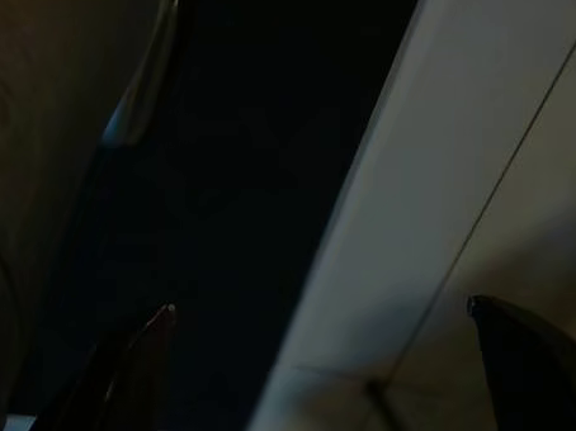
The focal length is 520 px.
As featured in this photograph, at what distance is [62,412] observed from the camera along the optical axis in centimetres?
7.3

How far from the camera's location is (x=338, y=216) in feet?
2.03

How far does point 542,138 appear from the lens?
63.8 cm

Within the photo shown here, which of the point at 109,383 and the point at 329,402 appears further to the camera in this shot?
the point at 329,402

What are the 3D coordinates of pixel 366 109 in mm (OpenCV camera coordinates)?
(83, -112, 557)

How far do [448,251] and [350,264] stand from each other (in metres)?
0.14

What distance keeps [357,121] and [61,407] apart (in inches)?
20.27

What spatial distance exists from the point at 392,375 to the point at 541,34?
1.651 ft

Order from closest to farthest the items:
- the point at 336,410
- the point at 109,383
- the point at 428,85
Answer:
the point at 109,383
the point at 428,85
the point at 336,410

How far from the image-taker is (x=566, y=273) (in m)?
0.78

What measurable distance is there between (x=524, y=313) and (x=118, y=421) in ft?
0.24

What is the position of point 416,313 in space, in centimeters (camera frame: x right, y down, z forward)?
(18.3, 14.0, 72.9)

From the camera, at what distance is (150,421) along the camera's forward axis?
0.09 m

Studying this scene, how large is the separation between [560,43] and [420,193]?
0.22m

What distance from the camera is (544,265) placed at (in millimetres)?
760

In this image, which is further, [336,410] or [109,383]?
[336,410]

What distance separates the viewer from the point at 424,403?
0.80m

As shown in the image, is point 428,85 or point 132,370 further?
point 428,85

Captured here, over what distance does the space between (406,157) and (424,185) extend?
0.05 m

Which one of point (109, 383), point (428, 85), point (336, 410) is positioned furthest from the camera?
point (336, 410)

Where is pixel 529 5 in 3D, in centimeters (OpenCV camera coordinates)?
(25.3, -21.9, 55.4)

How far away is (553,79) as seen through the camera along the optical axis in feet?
1.94

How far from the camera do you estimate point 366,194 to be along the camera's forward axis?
0.61m
